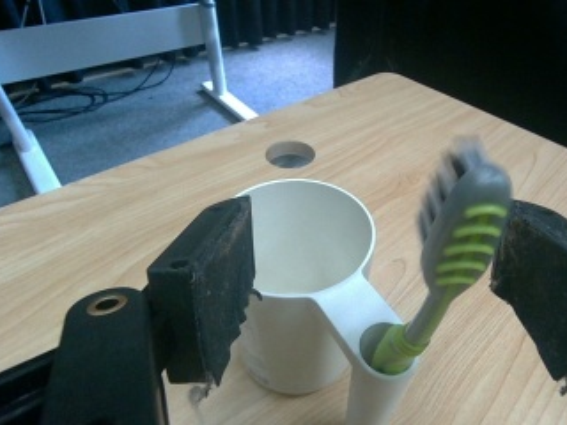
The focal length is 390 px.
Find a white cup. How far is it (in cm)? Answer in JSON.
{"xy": [307, 273], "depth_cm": 23.0}
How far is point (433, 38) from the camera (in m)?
1.313
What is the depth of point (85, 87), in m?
1.791
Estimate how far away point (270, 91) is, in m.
1.923
